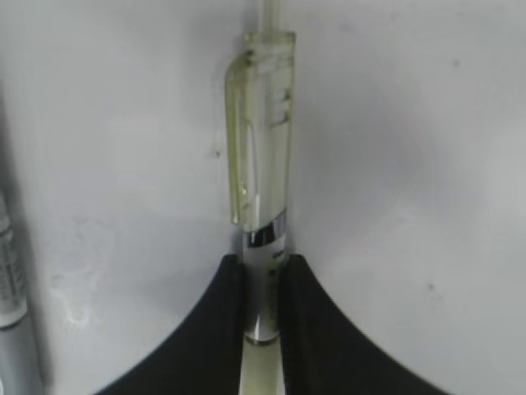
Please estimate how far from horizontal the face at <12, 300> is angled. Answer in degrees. 50
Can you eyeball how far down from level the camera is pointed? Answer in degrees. 61
